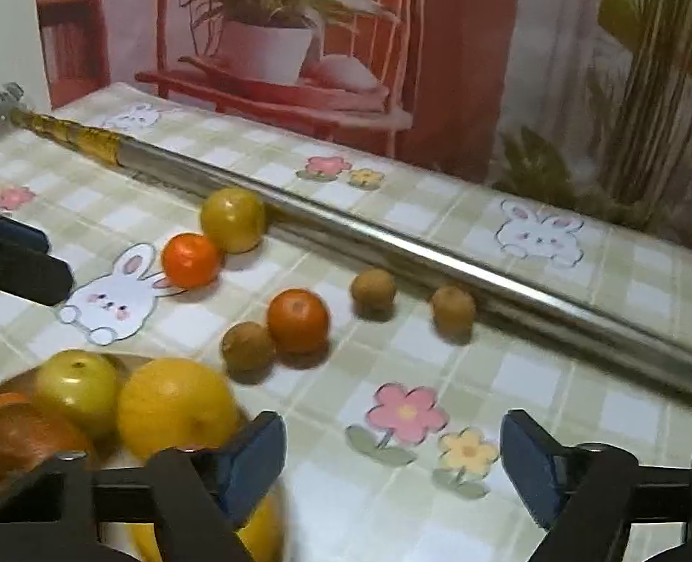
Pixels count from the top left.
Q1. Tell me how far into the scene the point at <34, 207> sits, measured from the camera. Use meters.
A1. ~0.469 meters

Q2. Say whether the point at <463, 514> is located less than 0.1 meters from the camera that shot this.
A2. no

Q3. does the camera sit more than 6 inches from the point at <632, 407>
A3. yes

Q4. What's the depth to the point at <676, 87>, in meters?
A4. ~0.537 meters

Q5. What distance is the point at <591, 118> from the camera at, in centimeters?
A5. ~61.3 centimeters

